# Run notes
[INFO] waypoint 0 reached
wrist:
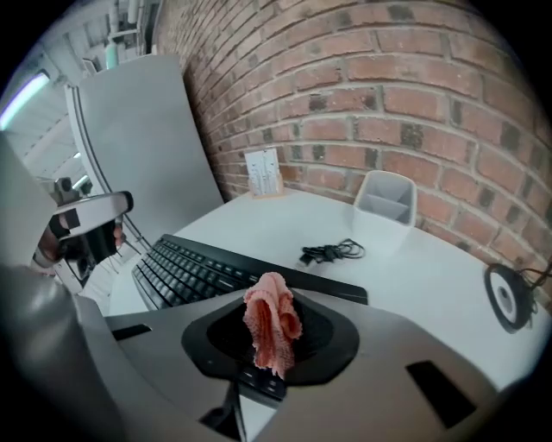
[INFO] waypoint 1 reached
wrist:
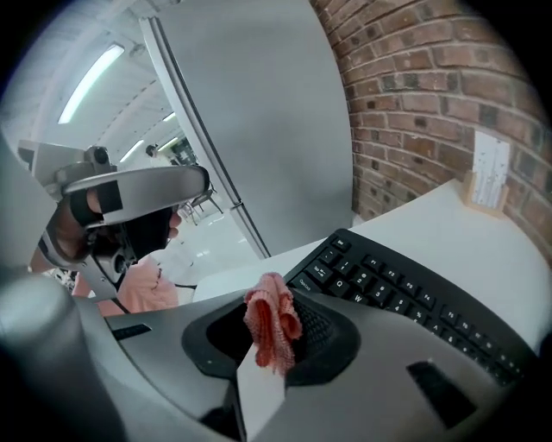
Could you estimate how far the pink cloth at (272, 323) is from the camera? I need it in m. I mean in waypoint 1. 0.075m
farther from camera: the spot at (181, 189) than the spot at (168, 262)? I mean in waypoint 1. Nope
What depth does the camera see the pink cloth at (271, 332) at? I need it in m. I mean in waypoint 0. 0.071m
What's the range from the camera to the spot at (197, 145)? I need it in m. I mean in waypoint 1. 0.323m
